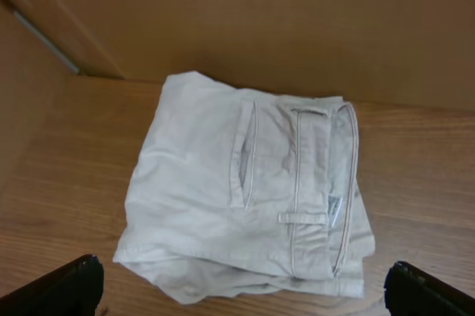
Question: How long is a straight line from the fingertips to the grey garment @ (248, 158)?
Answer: 11.1 inches

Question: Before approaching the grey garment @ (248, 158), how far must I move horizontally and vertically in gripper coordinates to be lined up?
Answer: right 0.1 inches; down 3.2 inches

